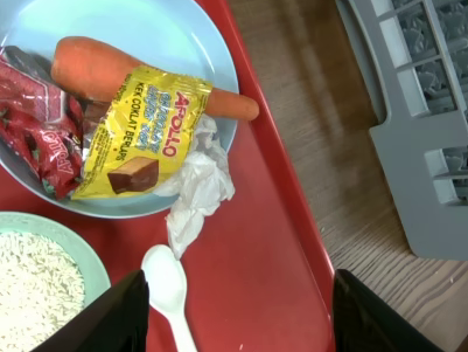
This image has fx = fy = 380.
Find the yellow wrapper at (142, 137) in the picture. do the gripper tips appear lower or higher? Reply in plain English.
In the picture, the gripper tips appear lower than the yellow wrapper at (142, 137).
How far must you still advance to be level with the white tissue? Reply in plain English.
Roughly 14.3 cm ahead of the tips.
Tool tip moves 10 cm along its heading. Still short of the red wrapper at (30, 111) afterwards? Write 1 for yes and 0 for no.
1
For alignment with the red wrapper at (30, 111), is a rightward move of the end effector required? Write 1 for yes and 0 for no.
0
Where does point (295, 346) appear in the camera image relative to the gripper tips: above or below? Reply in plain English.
Point (295, 346) appears below the gripper tips in the camera image.
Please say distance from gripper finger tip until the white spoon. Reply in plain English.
Close to 19.8 cm.
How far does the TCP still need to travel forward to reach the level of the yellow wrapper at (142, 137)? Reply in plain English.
Roughly 12.4 cm ahead of the tips.
